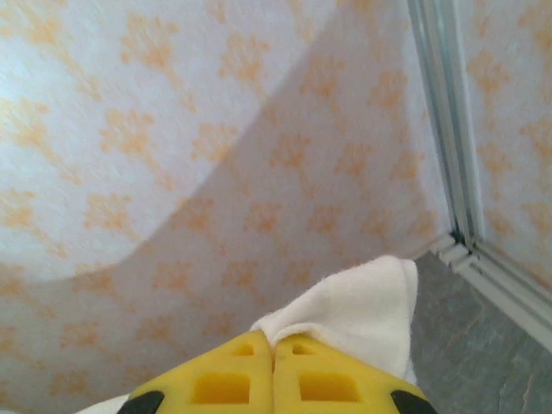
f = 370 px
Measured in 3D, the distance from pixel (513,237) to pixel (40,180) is 24.5 in.
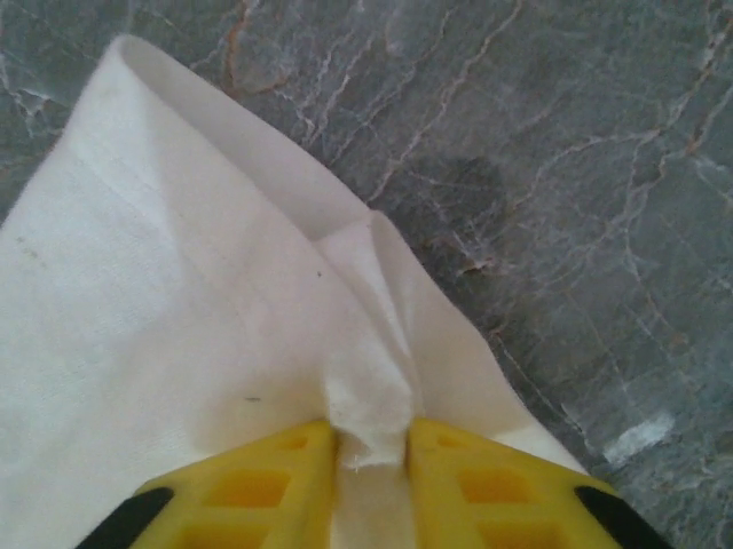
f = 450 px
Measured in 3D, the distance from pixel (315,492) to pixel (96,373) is 2.4 in.
